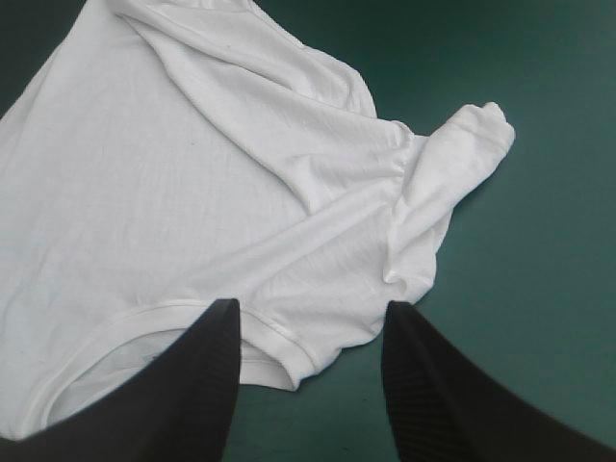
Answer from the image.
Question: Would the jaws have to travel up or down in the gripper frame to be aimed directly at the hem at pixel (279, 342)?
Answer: Down.

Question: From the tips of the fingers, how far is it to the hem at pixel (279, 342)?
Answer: About 238 mm.

